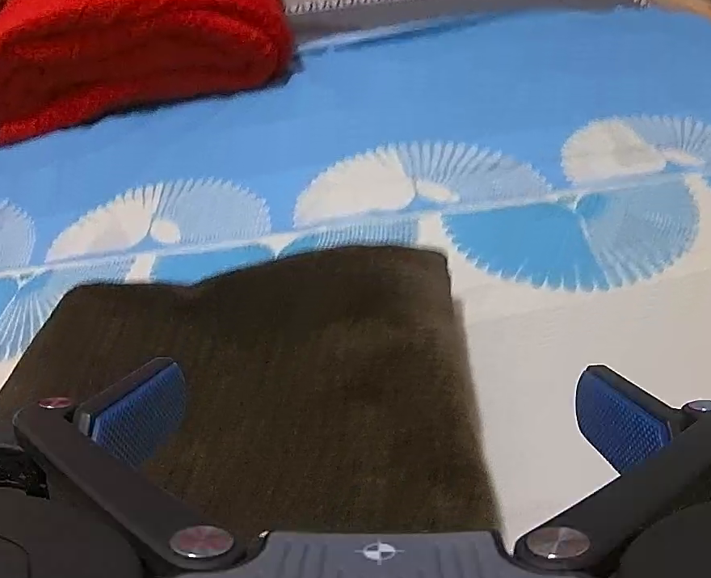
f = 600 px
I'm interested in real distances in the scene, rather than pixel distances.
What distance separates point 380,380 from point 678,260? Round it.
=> 31 cm
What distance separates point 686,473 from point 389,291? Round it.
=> 36 cm
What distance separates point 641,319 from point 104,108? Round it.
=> 91 cm
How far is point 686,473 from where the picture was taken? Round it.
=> 7 cm
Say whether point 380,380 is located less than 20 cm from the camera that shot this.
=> No
